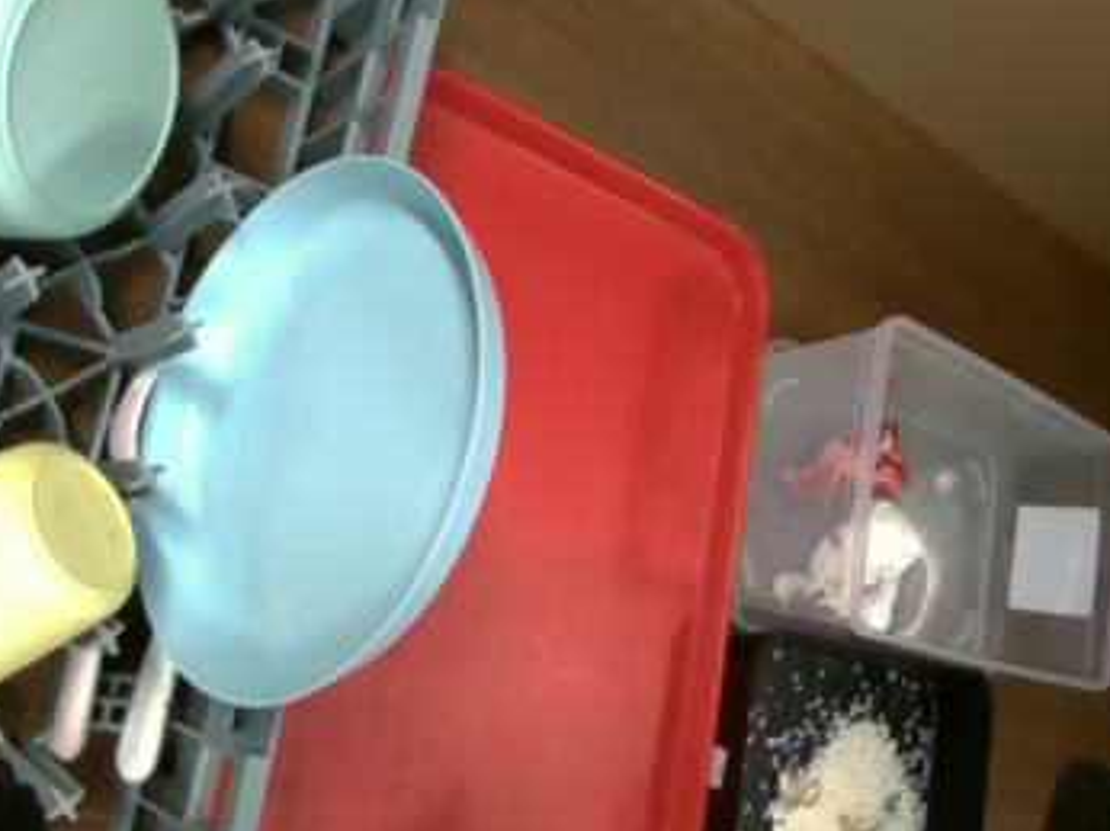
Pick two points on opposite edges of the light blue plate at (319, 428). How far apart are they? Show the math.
Physical size ≈ 17.9 cm
Edge pixels: (200, 688), (437, 190)
Size in the image = √((437 − 200)² + (688 − 190)²) = 552 px
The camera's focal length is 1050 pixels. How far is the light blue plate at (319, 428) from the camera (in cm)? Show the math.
Distance = focal length × physical size ÷ size in the image = 1050 × 17.9 ÷ 552 = 34.0 cm
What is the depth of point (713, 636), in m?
0.610
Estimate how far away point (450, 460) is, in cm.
31.3
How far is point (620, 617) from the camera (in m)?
0.582
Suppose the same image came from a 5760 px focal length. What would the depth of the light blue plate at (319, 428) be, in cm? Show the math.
Distance = focal length × physical size ÷ size in the image = 5760 × 17.9 ÷ 552 = 186.8 cm
